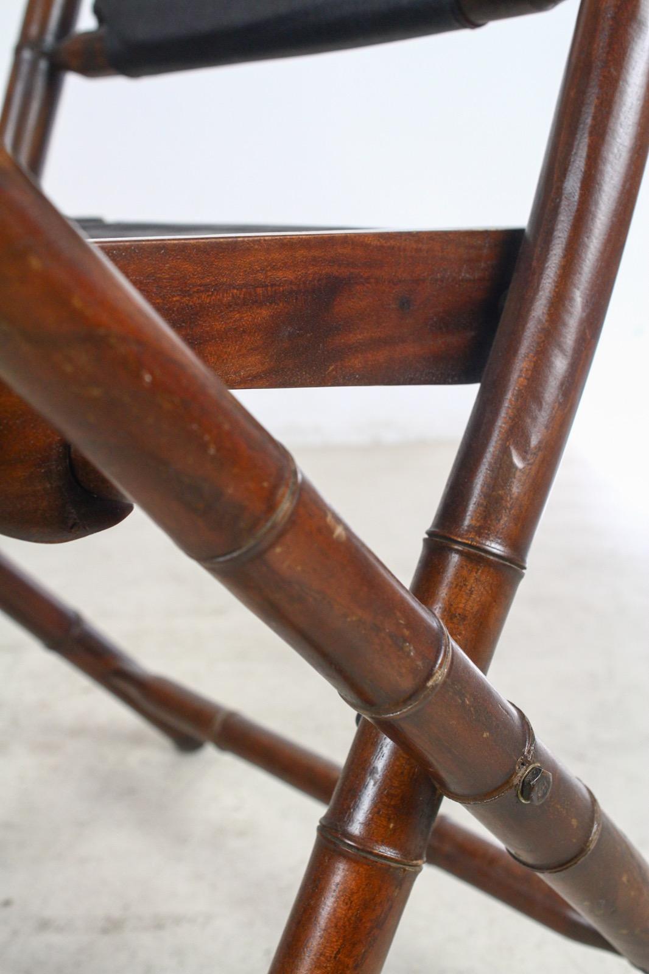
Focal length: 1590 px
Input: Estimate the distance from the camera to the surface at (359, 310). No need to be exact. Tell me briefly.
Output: About 530 mm from the camera.
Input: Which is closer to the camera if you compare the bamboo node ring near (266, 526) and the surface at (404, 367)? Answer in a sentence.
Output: The bamboo node ring near (266, 526) sits closer.
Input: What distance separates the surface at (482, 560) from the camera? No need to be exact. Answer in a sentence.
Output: I'd estimate 528 mm.
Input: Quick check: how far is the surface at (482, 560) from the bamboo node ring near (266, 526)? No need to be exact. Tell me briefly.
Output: Close to 147 mm.
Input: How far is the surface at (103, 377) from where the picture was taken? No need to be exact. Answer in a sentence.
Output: Its depth is about 368 mm.
